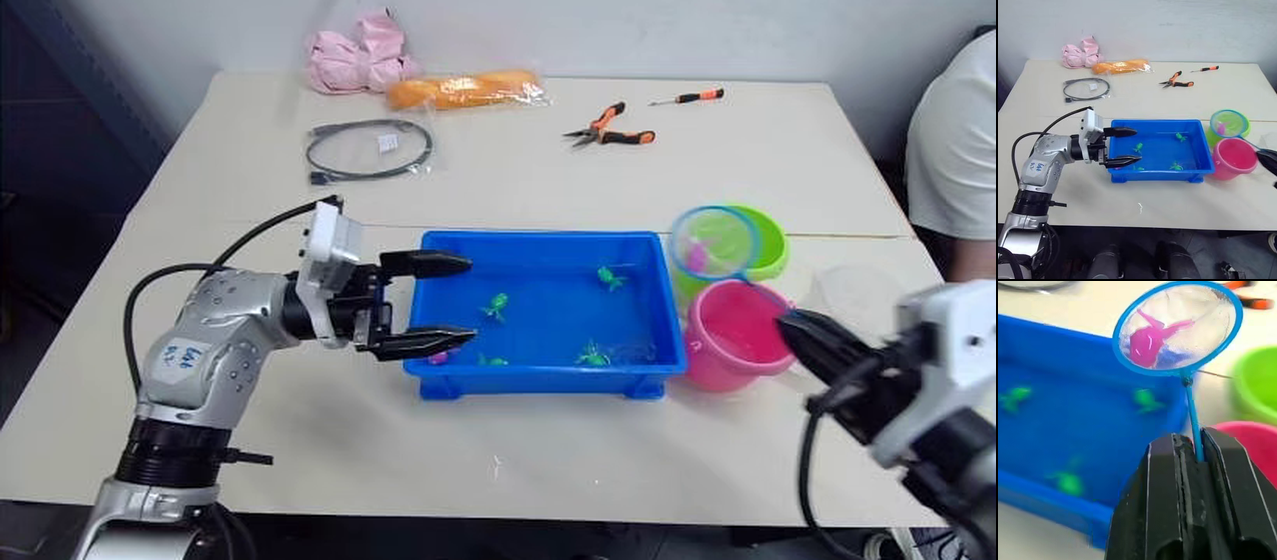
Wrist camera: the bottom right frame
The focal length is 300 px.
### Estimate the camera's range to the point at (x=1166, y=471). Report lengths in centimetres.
Somewhere near 6.9 centimetres.

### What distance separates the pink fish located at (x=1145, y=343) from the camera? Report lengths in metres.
Close to 0.175 metres.

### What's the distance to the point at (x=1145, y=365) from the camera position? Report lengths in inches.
It's about 6.6 inches away.

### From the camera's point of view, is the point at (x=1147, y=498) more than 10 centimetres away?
No

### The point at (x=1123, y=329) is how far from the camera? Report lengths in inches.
I'd estimate 7.2 inches.

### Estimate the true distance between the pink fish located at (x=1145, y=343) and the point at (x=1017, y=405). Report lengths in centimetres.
It's about 24.1 centimetres.

